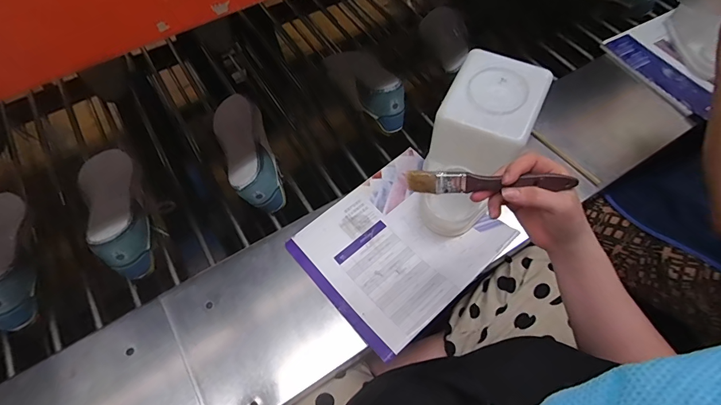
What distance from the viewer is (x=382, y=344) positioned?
528 millimetres

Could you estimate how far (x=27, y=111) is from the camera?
82.2 cm

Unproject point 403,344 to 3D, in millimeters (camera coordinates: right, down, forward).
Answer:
(60, 197, 521)

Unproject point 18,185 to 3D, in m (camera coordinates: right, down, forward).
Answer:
(-0.670, -0.034, 0.737)

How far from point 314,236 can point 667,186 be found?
2.279ft

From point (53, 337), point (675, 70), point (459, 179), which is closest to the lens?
point (459, 179)

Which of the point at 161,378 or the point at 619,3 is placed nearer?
the point at 161,378

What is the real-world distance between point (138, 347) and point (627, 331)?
63.2 centimetres

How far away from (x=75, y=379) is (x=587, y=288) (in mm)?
683

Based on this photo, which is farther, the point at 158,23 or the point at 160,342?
the point at 160,342

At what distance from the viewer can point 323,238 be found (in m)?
0.622

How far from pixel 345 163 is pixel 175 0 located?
18.64 inches

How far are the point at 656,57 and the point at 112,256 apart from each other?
45.54 inches

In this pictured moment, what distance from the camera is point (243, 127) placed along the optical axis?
26.80 inches

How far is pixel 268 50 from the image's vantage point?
100.2 cm

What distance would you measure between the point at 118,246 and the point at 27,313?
17.3 centimetres

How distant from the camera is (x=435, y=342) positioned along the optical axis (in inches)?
26.34

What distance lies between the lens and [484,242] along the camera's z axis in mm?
608

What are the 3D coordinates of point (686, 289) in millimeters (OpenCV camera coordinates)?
(548, 147, 633)

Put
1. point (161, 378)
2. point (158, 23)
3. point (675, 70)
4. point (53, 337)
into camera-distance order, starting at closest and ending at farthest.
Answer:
point (158, 23), point (161, 378), point (53, 337), point (675, 70)

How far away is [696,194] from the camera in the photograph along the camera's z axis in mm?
716

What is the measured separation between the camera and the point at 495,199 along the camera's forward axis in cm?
41.4
